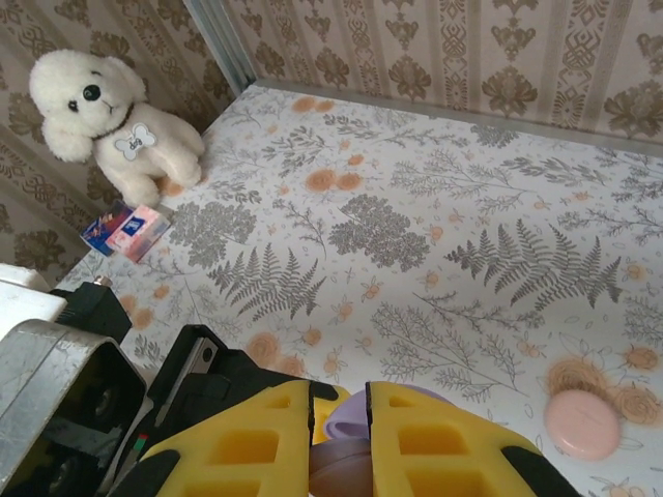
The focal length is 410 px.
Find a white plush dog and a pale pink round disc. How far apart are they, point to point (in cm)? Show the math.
White plush dog: pixel (90, 98), depth ≈ 49.9 cm
Pale pink round disc: pixel (581, 424), depth ≈ 29.4 cm
Gap across the image ≈ 57.9 cm
Depth gap = 49.9 - 29.4 = 20.5 cm
Total distance = √(gap across the image² + depth gap²) = √(57.9² + 20.5²) = 61.4 cm
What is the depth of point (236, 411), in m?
0.08
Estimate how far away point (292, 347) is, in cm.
41.8
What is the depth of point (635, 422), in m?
0.30
